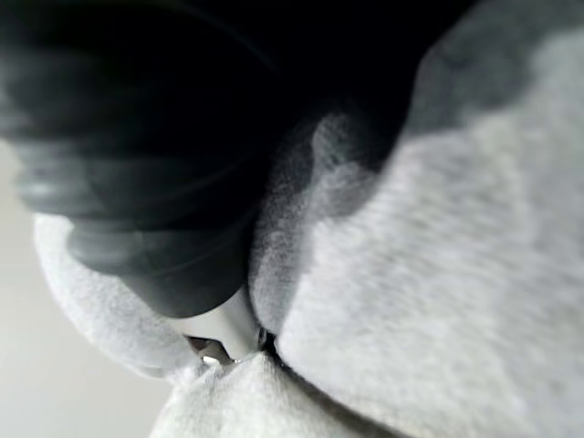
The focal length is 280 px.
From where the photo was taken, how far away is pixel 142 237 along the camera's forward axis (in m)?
0.06

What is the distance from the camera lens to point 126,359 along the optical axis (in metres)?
0.09

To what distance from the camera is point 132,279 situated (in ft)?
0.21

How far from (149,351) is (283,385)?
0.05 metres

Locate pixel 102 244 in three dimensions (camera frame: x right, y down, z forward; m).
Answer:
(-0.039, 0.003, 0.059)

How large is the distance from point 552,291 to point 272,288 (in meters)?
0.05

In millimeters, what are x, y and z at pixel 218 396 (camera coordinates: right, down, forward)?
(-20, 51, 84)

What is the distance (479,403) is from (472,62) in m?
0.06

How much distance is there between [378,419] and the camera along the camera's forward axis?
68 millimetres

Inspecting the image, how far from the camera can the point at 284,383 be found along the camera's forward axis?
0.08m

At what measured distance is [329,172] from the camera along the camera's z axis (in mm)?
60

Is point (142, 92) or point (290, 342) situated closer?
point (142, 92)

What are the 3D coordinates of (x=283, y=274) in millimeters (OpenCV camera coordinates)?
(0, 11, 69)

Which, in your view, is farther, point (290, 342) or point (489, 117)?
point (290, 342)

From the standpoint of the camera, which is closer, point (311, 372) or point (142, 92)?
point (142, 92)

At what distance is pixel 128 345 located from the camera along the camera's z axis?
0.09 metres

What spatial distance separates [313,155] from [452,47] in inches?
1.22

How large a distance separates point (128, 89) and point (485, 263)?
6.6cm

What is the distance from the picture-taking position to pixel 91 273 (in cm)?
7.5

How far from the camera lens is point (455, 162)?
1.97 inches
